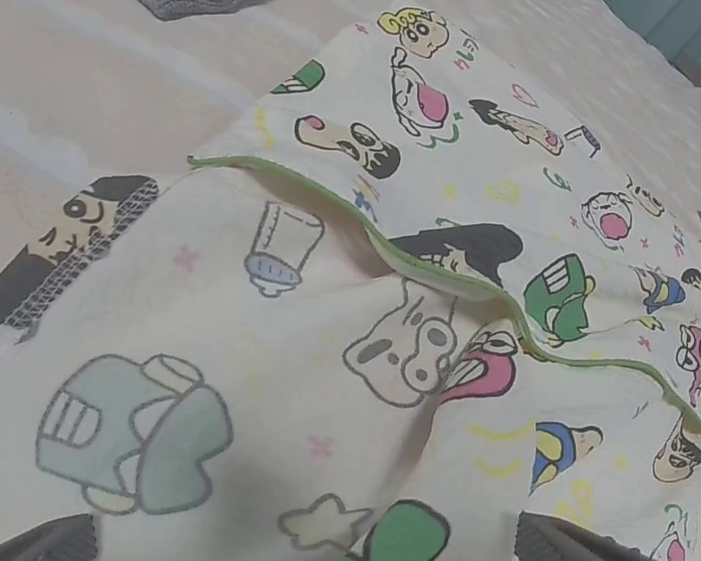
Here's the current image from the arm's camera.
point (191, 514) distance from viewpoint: 9.3 cm
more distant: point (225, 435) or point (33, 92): Point (33, 92)
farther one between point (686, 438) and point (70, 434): Point (686, 438)
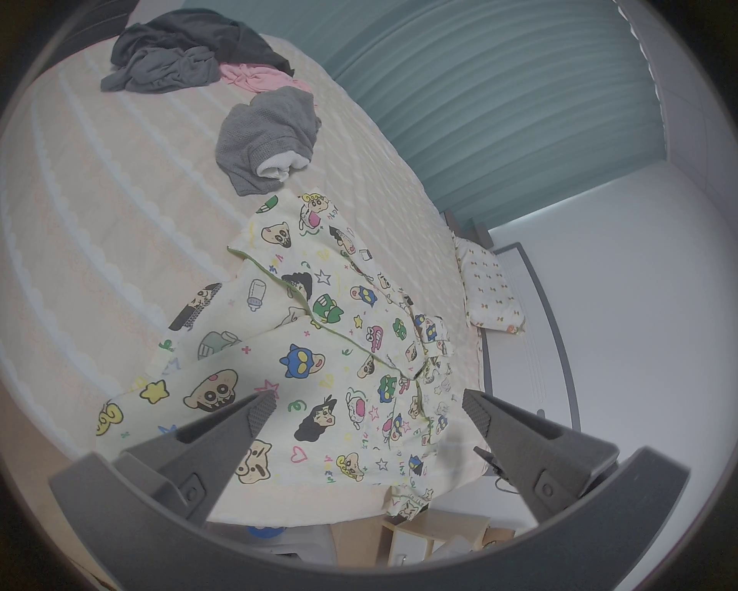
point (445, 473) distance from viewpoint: 40.0 cm
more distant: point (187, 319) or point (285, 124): Point (285, 124)
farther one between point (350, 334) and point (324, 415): Point (350, 334)
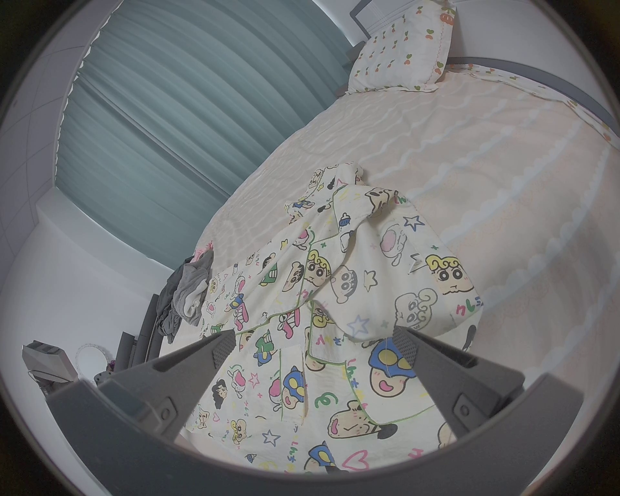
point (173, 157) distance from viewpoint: 114.5 cm
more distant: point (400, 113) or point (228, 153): Point (228, 153)
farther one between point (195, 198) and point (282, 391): Point (195, 198)
